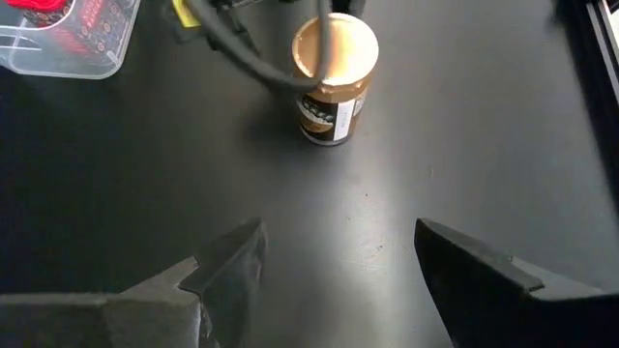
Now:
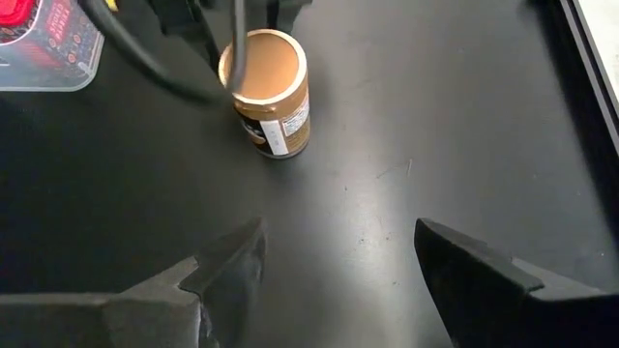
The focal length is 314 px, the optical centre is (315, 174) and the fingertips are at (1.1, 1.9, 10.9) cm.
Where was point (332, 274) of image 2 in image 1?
[342, 277]
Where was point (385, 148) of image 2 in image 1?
[407, 155]
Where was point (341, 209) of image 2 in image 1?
[360, 214]
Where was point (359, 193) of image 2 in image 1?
[379, 200]
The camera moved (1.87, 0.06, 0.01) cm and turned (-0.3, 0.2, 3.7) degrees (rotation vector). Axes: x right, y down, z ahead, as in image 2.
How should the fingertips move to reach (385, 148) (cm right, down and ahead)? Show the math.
In image 1: (407, 155)
Lens distortion: small
Without the rotation = (407, 155) rotated by (0.3, -0.2, -3.7) degrees = (404, 148)
Shift in x = 404 − 385 = 19 px
Pixels from centre = 404 − 315 = 89 px
Depth = (focal length × move right − pixels from centre × move ahead) ÷ shift = (314 × 1.87 − 89 × 0.01) ÷ 19 = (587.18 − 0.89) ÷ 19 = 586.29 ÷ 19 = 30.9 cm
Right of the camera = (x − centre x) × depth ÷ focal length = (385 − 315) × 30.9 ÷ 314 = 6.9 cm
Down from the camera = (y − centre y) × depth ÷ focal length = (148 − 174) × 30.9 ÷ 314 = -2.6 cm
From the fingertips = (right, down, depth) − fingertips = (6.9, -2.6, 30.9) − (1.1, 1.9, 10.9) = (5.8, -4.5, 20.0) cm
Between the fingers? no
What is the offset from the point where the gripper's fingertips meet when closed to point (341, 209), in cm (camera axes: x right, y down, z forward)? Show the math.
In image 1: (360, 214)
Lens distortion: small
Without the rotation = (360, 214) rotated by (0.3, -0.2, -3.7) degrees = (361, 209)
Shift in x = 361 − 341 = 20 px
Pixels from centre = 361 − 315 = 46 px
Depth = (focal length × move right − pixels from centre × move ahead) ÷ shift = (314 × 1.87 − 46 × 0.01) ÷ 20 = (587.18 − 0.46) ÷ 20 = 586.72 ÷ 20 = 29.3 cm
Right of the camera = (x − centre x) × depth ÷ focal length = (341 − 315) × 29.3 ÷ 314 = 2.4 cm
Down from the camera = (y − centre y) × depth ÷ focal length = (209 − 174) × 29.3 ÷ 314 = 3.3 cm
From the fingertips = (right, down, depth) − fingertips = (2.4, 3.3, 29.3) − (1.1, 1.9, 10.9) = (1.3, 1.4, 18.4) cm
Between the fingers? no
